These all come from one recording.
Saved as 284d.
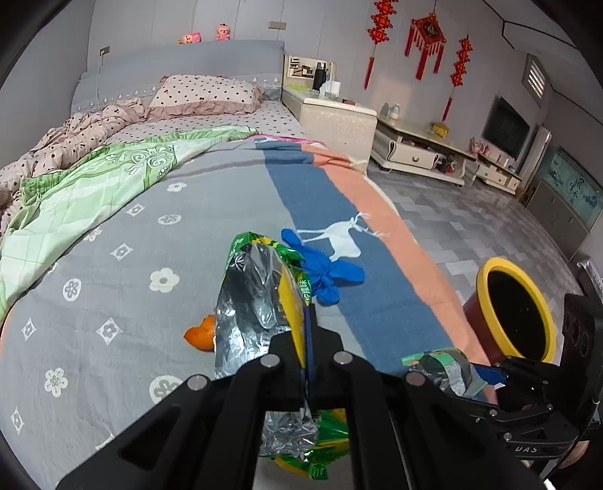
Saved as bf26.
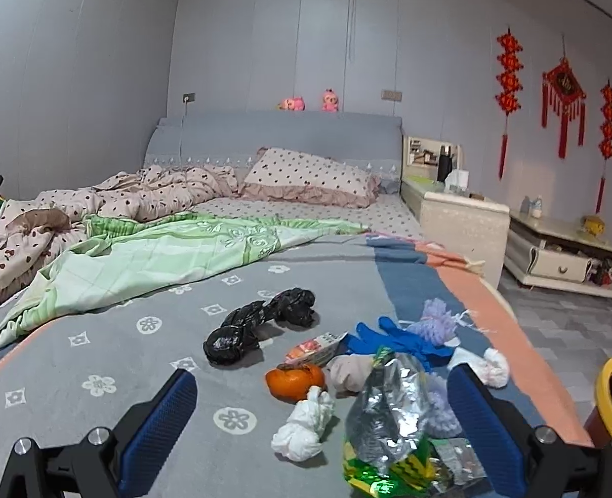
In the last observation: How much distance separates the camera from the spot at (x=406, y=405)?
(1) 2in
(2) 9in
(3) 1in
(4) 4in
2
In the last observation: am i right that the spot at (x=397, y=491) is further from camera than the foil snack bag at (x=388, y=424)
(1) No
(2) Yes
1
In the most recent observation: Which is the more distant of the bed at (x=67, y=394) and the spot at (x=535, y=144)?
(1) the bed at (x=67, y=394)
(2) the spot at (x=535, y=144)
2
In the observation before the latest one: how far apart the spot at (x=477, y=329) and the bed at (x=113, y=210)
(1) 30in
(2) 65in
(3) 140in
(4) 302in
1
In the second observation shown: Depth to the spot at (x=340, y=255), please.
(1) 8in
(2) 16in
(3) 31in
3
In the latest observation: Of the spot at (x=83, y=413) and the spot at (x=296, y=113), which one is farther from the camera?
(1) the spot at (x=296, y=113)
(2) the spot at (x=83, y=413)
1
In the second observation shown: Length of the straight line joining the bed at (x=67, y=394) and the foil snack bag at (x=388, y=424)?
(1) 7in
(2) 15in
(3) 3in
2
